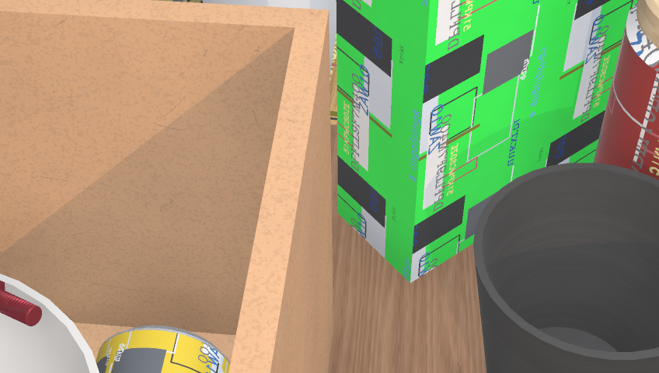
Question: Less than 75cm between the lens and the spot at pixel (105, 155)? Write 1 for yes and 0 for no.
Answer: 1

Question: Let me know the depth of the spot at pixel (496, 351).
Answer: 40.0cm

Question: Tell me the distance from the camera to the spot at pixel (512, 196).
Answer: 41.0cm

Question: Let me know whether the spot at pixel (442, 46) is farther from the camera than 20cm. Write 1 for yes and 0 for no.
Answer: 1

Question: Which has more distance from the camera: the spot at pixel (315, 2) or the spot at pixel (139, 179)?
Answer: the spot at pixel (315, 2)

